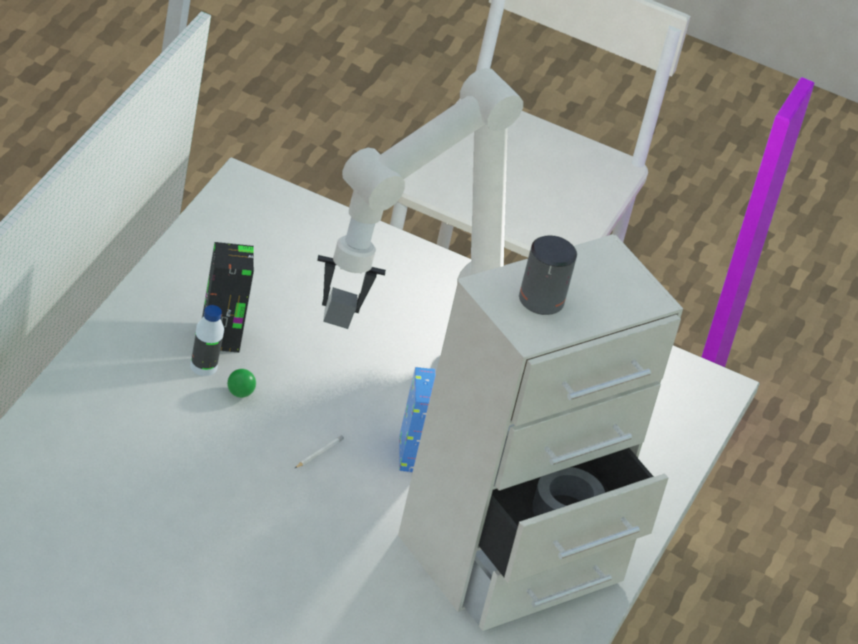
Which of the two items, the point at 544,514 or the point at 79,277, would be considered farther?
the point at 79,277

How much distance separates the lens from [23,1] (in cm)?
754.8

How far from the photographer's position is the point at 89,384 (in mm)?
5563

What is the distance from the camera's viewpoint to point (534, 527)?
16.702ft

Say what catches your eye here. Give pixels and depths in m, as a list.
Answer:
- ball [242, 383]: 5.569 m
- box [230, 289]: 5.588 m

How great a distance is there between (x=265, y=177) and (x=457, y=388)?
1.09m

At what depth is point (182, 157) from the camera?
20.108 feet

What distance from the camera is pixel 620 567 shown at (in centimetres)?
537.8

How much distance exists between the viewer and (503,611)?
207.26 inches

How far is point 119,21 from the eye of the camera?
7556 millimetres

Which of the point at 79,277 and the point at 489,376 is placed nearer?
the point at 489,376

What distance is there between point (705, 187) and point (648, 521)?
7.557ft

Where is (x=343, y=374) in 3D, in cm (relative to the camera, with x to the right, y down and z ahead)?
(-15.4, 9.5, 569.5)

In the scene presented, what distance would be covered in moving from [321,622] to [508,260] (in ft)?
6.70

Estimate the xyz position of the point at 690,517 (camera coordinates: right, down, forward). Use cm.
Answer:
(54.6, 40.8, 661.4)

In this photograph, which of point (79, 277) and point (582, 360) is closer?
point (582, 360)

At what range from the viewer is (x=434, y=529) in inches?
208.76

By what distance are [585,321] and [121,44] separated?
8.992ft
